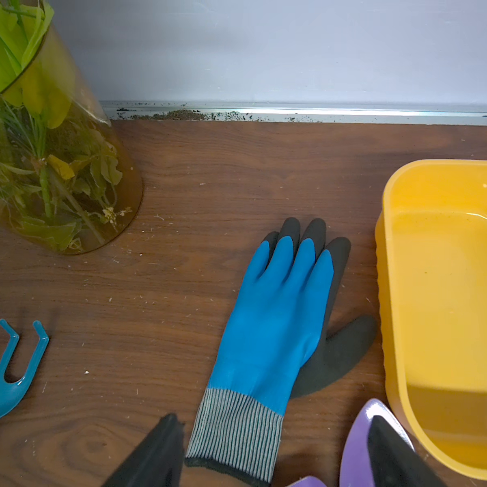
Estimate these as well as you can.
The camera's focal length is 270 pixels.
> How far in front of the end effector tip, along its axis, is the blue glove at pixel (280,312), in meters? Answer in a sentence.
The axial distance from the jaws to the blue glove at pixel (280,312) is 0.16 m.
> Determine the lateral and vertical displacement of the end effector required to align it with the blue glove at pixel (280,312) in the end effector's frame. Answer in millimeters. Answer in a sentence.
It's 10 mm right and 75 mm down in the gripper's frame.
